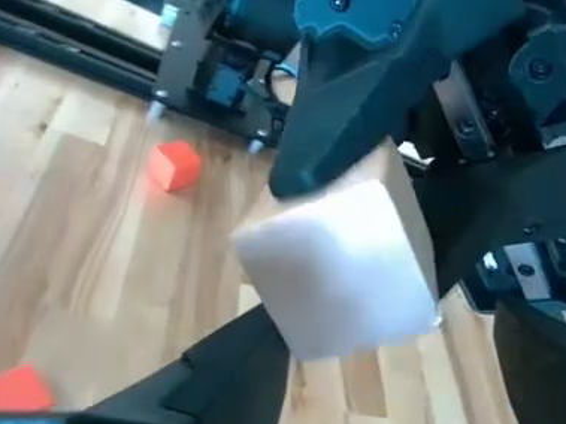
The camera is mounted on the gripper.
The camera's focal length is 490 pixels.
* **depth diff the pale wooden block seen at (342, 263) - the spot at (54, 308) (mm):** -239
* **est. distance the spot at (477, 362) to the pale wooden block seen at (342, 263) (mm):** 437
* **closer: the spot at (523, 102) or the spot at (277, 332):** spot at (277, 332)
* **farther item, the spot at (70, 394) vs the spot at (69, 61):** spot at (69, 61)
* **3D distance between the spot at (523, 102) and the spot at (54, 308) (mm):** 308
